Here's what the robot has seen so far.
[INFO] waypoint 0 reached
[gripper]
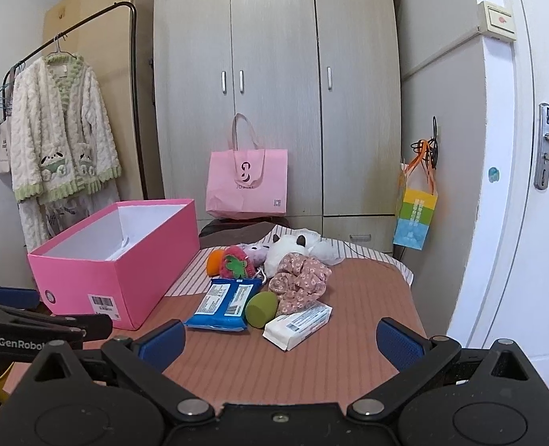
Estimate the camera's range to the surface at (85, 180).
About 112.3 centimeters from the camera.
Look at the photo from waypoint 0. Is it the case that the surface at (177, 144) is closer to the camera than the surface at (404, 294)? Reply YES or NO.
NO
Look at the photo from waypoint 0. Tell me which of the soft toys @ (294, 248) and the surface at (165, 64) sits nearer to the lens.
Should be the soft toys @ (294, 248).
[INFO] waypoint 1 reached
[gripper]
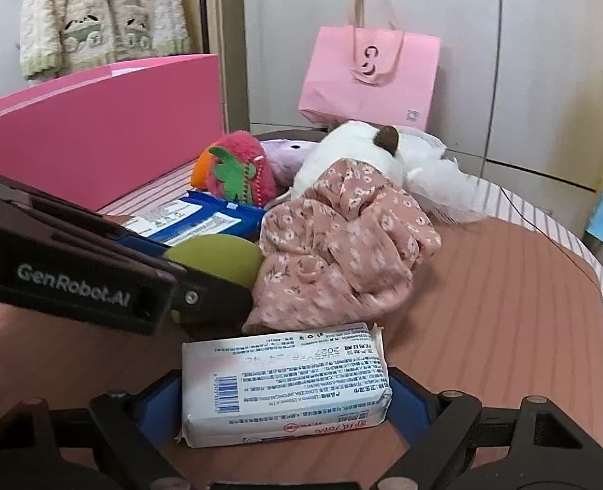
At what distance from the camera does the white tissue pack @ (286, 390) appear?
Roughly 11.9 centimeters.
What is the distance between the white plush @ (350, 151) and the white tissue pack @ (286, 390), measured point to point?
roughly 16.1 centimeters
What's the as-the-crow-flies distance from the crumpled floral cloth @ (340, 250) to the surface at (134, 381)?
It comes to 11.0 centimeters.
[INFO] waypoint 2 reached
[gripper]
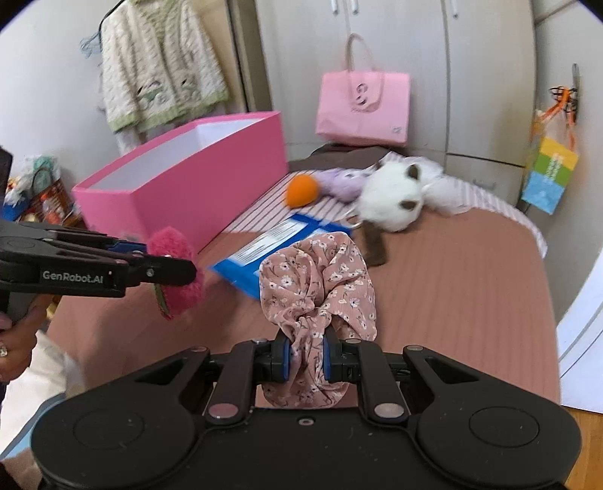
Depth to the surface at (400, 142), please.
It's about 80.2 centimeters away.
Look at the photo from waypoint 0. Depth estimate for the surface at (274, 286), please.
The camera is 41.1 centimeters from the surface at (274, 286).
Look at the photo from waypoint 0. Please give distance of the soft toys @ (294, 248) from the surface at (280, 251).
I'd say 2.2 centimeters.
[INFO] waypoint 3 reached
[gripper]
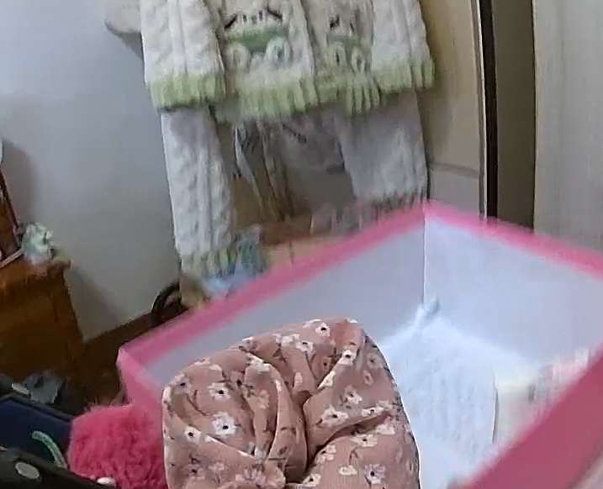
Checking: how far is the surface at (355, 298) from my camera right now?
The surface at (355, 298) sits about 47.6 centimeters away.
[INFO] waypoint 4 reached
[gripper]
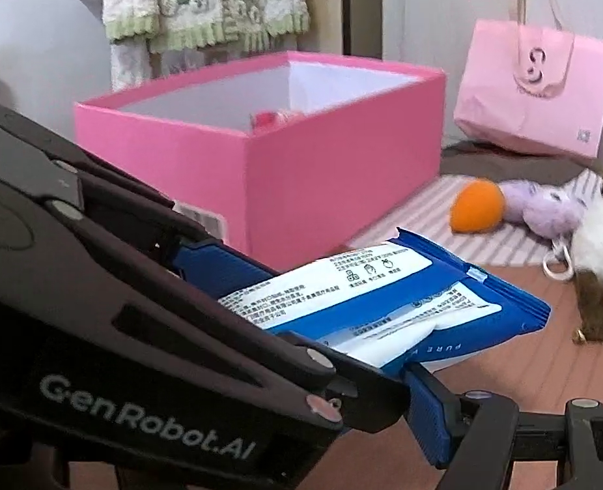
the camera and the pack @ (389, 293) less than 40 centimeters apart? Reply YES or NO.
YES
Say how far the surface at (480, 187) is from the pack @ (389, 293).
25.1 centimeters
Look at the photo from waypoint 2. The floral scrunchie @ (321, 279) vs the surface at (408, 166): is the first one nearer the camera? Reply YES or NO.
YES
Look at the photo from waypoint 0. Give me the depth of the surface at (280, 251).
It's 46.6 centimeters away.
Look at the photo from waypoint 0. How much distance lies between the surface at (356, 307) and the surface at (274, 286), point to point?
It's about 12.4 centimeters.
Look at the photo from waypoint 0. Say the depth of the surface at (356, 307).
The surface at (356, 307) sits about 40.8 centimeters away.
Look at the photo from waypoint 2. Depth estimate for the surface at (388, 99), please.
Maybe 77.2 centimeters.
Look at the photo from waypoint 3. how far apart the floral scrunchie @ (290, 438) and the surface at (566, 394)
About 19.3 centimeters apart.
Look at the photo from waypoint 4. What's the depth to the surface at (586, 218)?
I'd say 30.8 centimeters.
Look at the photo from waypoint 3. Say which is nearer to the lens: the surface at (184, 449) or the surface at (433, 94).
The surface at (184, 449) is in front.
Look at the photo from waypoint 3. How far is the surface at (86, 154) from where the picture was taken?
156.5 centimeters.
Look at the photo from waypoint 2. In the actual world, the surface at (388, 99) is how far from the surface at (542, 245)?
69.3 centimeters
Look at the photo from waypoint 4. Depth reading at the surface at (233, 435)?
About 7.2 centimeters.
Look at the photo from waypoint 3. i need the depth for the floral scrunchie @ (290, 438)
Looks like 14.1 centimeters.
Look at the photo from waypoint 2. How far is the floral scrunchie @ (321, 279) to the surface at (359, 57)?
100.7 centimeters or so.
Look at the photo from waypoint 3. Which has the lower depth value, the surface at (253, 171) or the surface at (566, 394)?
The closer one is the surface at (566, 394).
